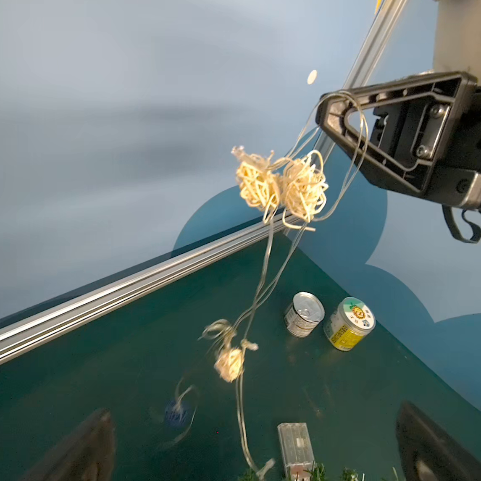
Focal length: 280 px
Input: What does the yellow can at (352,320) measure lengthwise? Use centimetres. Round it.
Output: 11 cm
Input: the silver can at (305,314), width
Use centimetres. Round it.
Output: 9 cm
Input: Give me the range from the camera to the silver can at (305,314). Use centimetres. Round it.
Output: 60 cm
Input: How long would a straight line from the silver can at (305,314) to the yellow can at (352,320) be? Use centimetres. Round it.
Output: 10 cm
